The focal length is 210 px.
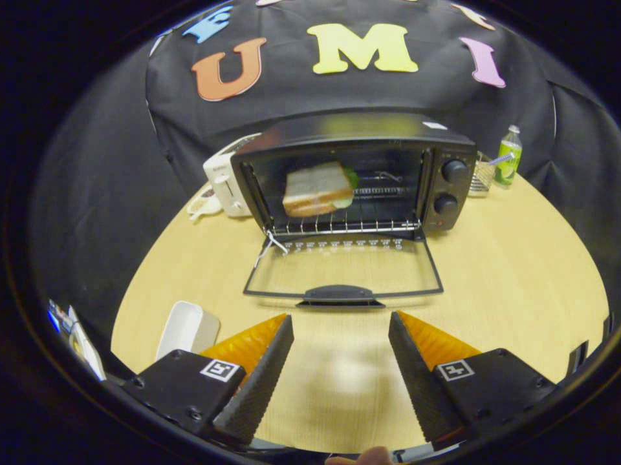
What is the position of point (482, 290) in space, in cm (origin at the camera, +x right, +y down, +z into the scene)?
(24.1, 9.8, 21.1)

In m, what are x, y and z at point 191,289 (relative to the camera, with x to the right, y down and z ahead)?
(-0.218, 0.112, 0.317)

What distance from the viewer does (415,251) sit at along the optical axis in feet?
0.981

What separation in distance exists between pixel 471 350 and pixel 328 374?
0.180m

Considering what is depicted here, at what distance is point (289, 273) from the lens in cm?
32.0

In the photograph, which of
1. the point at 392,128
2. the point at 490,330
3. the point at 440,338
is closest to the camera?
the point at 440,338

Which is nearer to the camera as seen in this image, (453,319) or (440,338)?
(440,338)

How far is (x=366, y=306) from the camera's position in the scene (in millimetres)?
240

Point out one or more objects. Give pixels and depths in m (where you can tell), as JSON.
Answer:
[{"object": "wire rack", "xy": [347, 224]}, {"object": "table", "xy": [506, 291], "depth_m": 0.192}]

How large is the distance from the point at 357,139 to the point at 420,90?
556 millimetres

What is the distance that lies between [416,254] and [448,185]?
13.3 cm

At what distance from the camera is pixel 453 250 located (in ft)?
0.917

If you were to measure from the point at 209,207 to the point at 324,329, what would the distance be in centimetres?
44.9

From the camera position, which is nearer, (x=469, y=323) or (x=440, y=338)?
(x=440, y=338)

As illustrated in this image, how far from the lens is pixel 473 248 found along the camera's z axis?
0.269 m

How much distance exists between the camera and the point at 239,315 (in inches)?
10.60

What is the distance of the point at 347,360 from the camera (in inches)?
7.79

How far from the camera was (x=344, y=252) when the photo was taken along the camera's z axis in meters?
0.332
